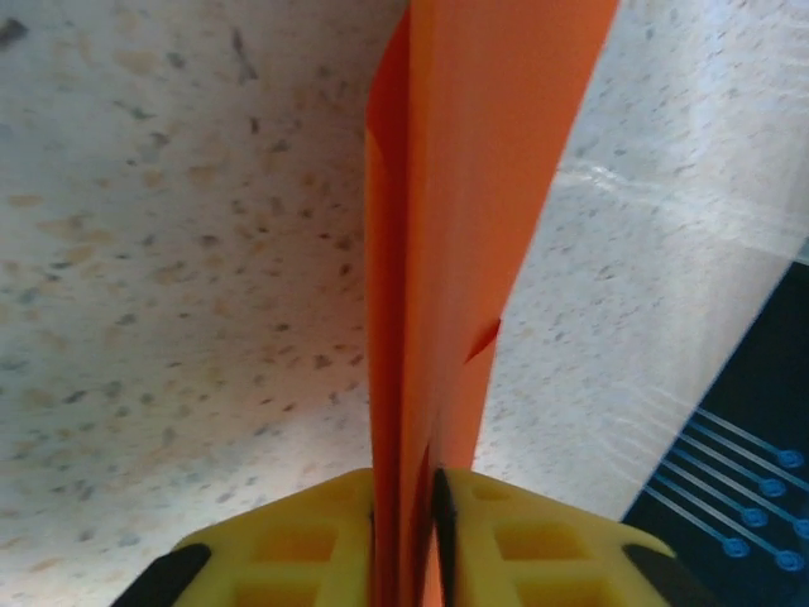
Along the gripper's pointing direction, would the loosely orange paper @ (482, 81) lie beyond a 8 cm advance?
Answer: No
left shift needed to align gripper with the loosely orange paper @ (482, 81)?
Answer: No
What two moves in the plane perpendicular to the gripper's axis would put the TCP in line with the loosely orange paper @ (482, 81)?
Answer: 1.4 cm right, 6.9 cm up
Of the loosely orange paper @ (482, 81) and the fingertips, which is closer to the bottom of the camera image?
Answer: The fingertips
